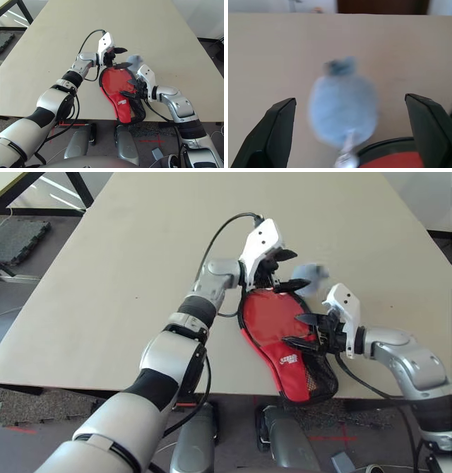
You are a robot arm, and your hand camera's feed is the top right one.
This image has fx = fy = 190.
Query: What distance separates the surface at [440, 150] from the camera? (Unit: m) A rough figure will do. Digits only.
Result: 0.08
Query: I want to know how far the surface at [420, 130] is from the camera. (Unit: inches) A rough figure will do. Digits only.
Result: 4
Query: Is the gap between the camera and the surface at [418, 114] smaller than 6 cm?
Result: No
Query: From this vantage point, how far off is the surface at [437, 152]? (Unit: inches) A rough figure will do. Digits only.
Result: 3
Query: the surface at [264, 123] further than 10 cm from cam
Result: No
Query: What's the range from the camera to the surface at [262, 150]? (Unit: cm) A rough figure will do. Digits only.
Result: 7
